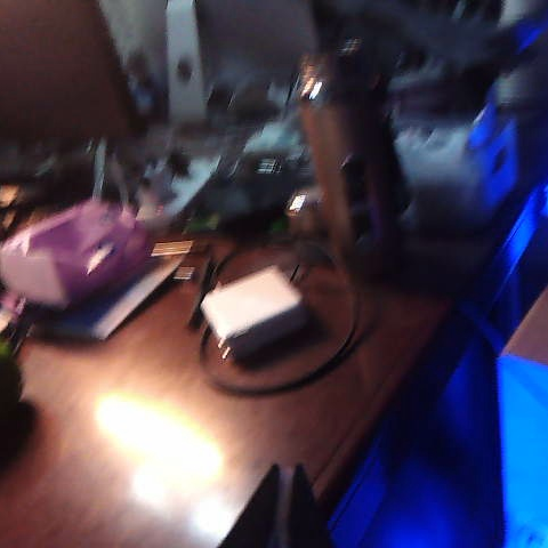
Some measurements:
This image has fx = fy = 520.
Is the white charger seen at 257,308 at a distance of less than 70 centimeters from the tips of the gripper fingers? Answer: Yes
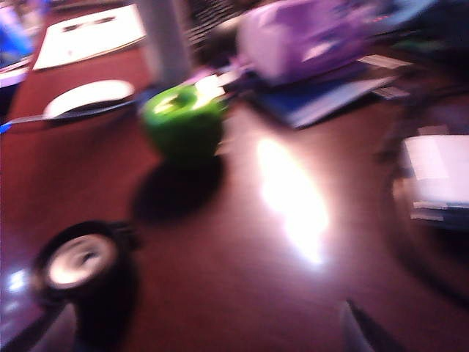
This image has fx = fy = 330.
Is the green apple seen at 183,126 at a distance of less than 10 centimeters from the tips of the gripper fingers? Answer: No
